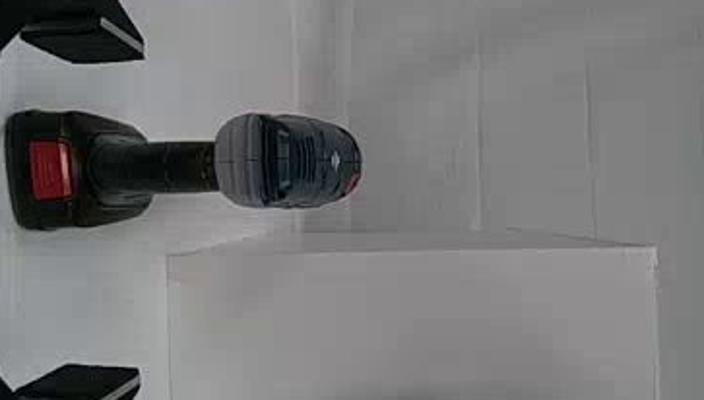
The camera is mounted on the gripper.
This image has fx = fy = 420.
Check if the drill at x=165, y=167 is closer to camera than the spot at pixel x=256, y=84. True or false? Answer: True.
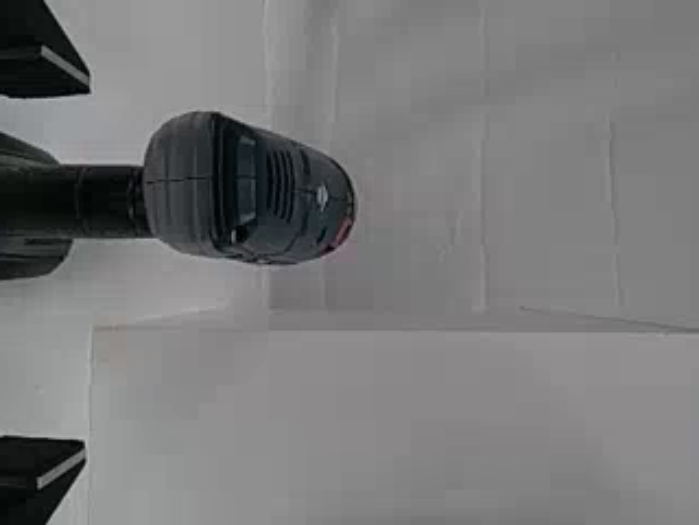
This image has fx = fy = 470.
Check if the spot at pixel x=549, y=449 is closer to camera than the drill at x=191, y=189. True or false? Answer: False.
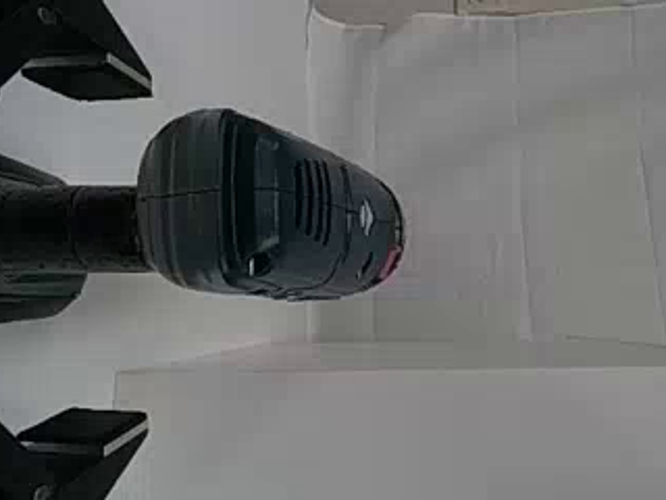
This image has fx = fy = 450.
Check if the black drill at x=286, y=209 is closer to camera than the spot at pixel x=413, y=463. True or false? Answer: True.
